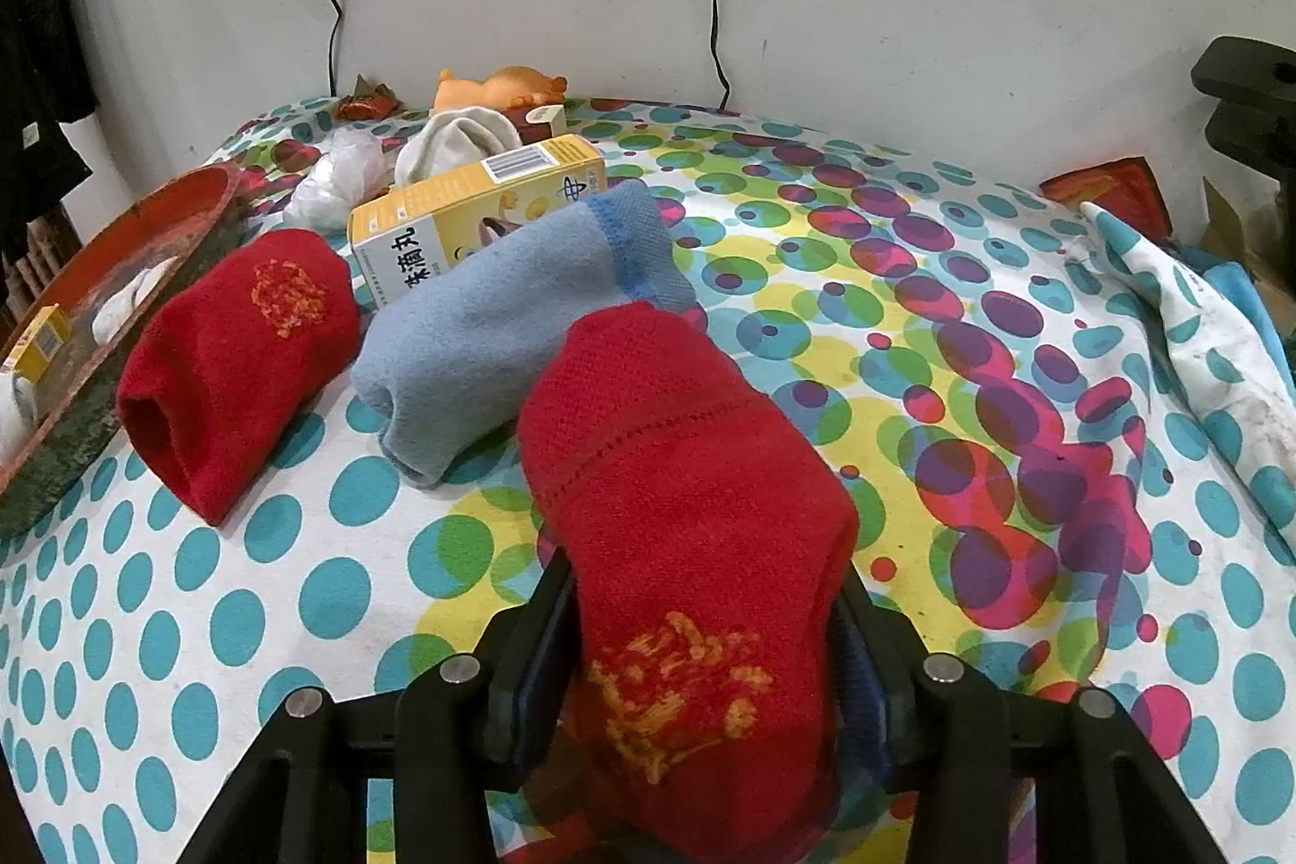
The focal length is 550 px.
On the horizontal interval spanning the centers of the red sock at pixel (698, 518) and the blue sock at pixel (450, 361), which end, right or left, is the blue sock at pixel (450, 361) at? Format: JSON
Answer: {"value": "left"}
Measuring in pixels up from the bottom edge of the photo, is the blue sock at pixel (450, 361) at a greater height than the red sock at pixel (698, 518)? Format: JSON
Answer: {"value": "yes"}
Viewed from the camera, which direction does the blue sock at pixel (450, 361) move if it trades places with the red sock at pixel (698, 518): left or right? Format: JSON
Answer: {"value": "right"}
